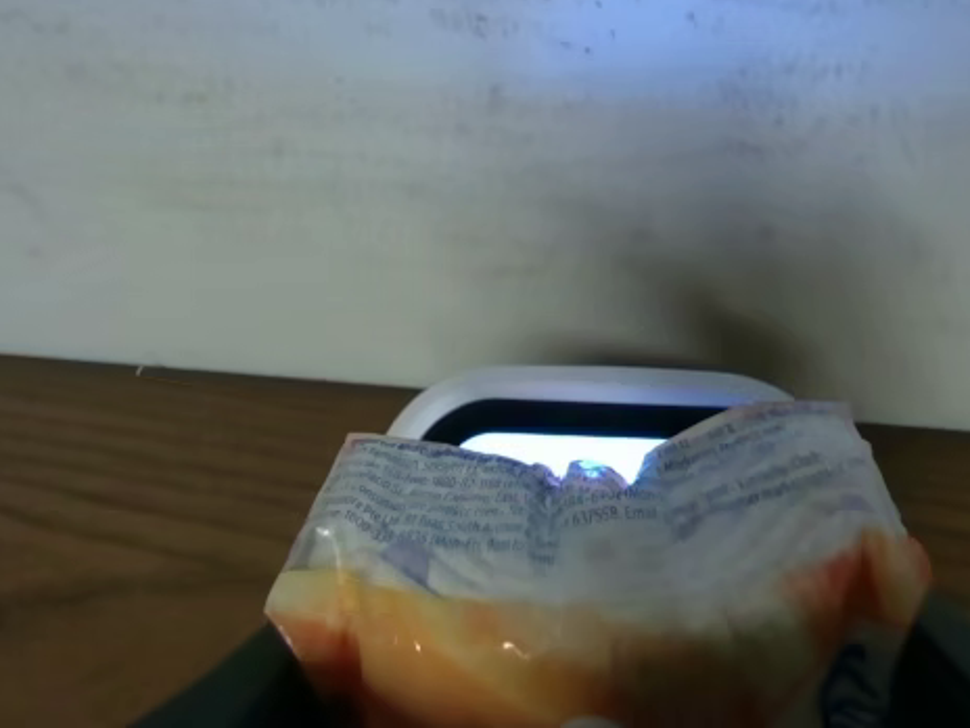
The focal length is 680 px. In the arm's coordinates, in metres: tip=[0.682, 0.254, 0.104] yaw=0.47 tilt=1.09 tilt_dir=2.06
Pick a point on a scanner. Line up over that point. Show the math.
Scanner: at (550, 427)
Spot straight below the gripper: (596, 723)
Gap right in the picture ≈ -0.008 m
Gap up in the picture ≈ 0.038 m
Picture right, in the arm's axes = (cos(yaw), sin(yaw)) = (cos(0.47), sin(0.47)) = (0.892, 0.453)
Picture up, in the arm's axes = (-sin(yaw), cos(yaw)) = (-0.453, 0.892)
Move = gap right × picture right + gap up × picture up = -0.008 × (0.892, 0.453) + 0.038 × (-0.453, 0.892) = (-0.024, 0.030) m
Target = tip + move = (0.682, 0.254) + (-0.024, 0.030) = (0.658, 0.284) m
Length of the move = √((-0.024)² + 0.030²) = 0.038 m
Lined up to begin with (within 0.02 m)? 0.038 ≥ 0.02, so no
